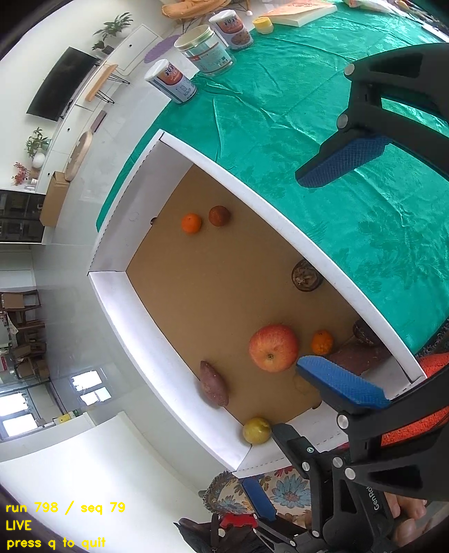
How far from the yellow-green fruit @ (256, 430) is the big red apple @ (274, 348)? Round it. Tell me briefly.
About 16 cm apart.
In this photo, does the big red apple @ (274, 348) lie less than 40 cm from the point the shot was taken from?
Yes.
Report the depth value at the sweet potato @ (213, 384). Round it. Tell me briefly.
32 cm, roughly.
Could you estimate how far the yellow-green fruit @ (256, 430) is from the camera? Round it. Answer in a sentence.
That's 28 cm.
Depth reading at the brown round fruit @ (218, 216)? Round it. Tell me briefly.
31 cm, roughly.
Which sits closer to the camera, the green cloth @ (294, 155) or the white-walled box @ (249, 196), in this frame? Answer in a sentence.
Pretty sure it's the white-walled box.
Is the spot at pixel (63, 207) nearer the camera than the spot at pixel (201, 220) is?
No.
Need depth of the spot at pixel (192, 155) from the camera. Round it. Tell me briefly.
Roughly 24 cm from the viewpoint.
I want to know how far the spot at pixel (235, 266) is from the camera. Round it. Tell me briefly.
Maybe 33 cm.
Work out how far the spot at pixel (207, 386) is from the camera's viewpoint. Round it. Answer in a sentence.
I'd estimate 32 cm.
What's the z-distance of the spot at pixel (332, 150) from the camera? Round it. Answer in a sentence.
Its depth is about 7 cm.
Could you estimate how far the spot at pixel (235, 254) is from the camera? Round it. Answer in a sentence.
It's about 33 cm away.
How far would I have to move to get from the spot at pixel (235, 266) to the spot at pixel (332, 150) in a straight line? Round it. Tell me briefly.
About 26 cm, straight-line.
